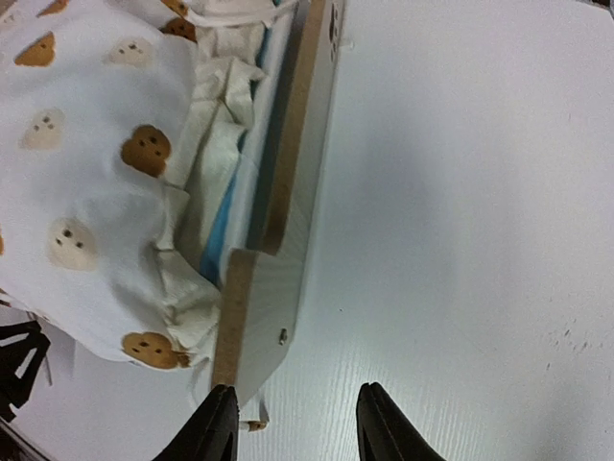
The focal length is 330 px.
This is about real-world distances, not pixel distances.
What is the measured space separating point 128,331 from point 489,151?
315mm

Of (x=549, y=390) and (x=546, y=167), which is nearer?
(x=549, y=390)

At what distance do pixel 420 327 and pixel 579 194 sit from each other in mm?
198

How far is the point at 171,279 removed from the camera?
19.8 centimetres

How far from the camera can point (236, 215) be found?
242mm

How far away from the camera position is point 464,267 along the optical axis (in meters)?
0.245

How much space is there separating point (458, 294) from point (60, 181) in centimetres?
29.9

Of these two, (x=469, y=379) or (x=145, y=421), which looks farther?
(x=145, y=421)

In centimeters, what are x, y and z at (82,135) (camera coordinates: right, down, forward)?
(-14.1, -6.2, 17.6)

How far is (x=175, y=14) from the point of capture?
220mm

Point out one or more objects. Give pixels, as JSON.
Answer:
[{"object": "footboard", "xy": [288, 241]}]

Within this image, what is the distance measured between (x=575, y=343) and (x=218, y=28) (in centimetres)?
40.7

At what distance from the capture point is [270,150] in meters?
0.246

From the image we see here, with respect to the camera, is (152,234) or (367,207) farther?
(367,207)

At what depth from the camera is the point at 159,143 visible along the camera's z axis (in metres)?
0.206

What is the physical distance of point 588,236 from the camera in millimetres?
220

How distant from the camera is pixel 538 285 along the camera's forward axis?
0.744 feet

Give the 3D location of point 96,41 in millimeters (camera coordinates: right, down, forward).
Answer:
(-146, -136, 178)
